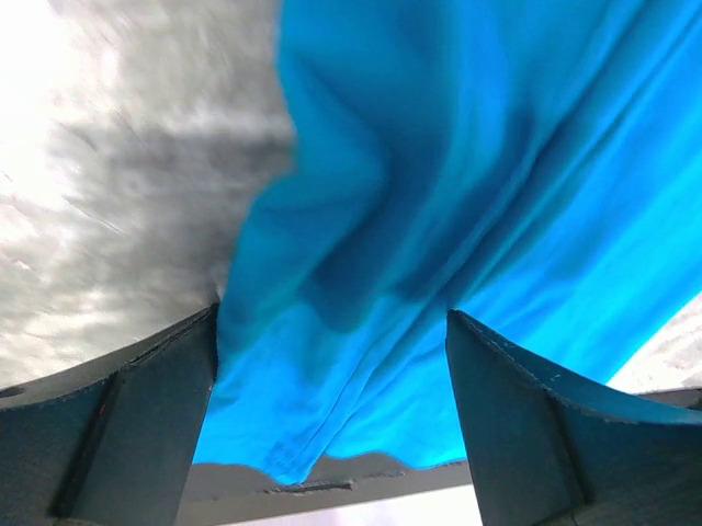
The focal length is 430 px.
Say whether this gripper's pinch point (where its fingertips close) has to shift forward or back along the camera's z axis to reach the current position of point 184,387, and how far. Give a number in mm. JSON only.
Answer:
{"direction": "back", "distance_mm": 32}

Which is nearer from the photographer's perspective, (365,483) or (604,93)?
(604,93)

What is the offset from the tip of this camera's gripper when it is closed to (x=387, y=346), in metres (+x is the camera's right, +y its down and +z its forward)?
(0.021, 0.014, 0.017)

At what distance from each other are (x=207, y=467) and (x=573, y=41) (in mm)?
240

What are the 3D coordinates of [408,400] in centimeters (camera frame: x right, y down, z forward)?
(2.8, 6.4, 20.2)

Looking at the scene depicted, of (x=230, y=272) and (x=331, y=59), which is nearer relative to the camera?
(x=331, y=59)

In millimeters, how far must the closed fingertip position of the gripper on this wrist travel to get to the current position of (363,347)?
21

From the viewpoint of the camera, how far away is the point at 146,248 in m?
0.125

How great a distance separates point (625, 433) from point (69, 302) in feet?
0.481

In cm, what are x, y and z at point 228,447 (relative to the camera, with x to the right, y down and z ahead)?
(-5.7, 8.6, 20.1)

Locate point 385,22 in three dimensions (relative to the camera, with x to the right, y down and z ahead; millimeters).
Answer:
(8, -53, 92)

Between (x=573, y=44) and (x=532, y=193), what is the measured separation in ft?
0.134

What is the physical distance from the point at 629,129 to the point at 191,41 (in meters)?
0.118

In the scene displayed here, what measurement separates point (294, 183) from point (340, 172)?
1.3 cm

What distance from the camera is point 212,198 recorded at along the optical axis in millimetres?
117

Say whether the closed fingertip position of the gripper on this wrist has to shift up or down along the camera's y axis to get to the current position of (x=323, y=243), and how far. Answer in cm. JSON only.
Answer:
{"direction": "up", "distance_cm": 2.4}

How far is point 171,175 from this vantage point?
0.361 ft

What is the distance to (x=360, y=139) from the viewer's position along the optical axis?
110 millimetres

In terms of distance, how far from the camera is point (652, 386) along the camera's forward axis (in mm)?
283

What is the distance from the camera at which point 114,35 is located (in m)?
0.086

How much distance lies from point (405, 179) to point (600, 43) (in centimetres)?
5.7

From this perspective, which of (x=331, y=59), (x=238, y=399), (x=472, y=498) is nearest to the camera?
(x=331, y=59)

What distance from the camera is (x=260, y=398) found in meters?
0.175

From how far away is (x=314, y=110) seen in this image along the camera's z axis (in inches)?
4.08

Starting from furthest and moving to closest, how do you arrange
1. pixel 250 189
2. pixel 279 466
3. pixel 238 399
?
pixel 279 466
pixel 238 399
pixel 250 189

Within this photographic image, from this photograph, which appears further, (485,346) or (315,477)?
(315,477)

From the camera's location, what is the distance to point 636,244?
0.156 m
